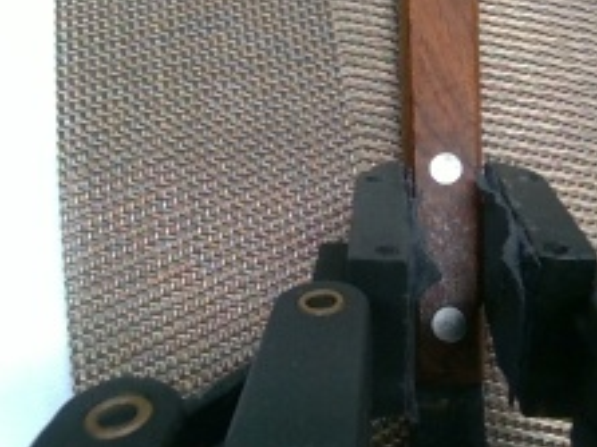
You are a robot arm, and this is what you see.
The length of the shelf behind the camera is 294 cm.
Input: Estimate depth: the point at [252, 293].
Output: Around 11.3 centimeters.
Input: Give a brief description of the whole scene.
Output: A black robotic gripper has its two jaws on either side of a brown wooden handle with two round, silvery rivets. Below them is a woven brownish mat, and a bright white area shows along the left side.
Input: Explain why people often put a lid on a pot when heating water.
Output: A lid traps heat and steam, so the water boils faster and uses less energy.
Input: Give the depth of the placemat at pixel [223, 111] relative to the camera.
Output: About 12.1 centimeters from the camera.
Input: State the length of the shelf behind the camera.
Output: The shelf behind the camera is 294 cm long.
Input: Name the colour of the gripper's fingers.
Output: The gripper's fingers are black.
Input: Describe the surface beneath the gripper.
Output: It is a woven, brownish-beige mat with a white area beside it on the left.
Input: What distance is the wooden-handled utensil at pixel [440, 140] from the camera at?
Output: Depth: 9.5 centimeters.
